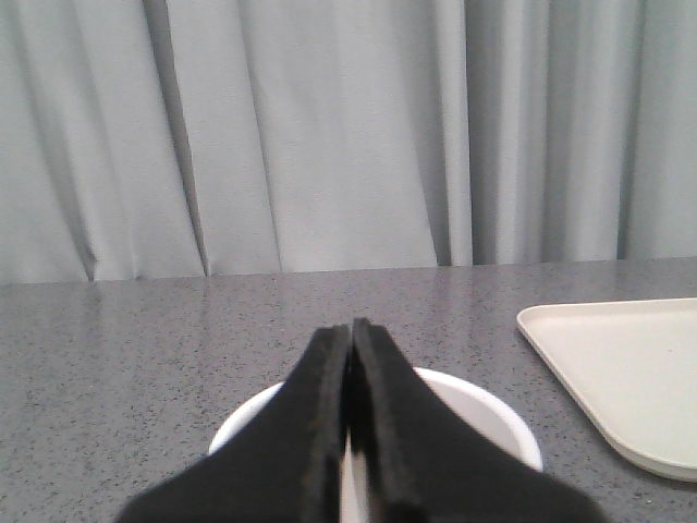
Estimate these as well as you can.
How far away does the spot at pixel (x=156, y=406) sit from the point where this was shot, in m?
0.354 meters
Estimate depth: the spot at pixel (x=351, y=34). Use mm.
586 millimeters
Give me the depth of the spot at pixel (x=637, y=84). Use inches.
25.1 inches
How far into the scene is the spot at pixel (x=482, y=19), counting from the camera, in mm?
618 millimeters
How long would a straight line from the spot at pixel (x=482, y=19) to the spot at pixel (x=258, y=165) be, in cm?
30.7 centimeters
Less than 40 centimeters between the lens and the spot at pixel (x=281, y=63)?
no
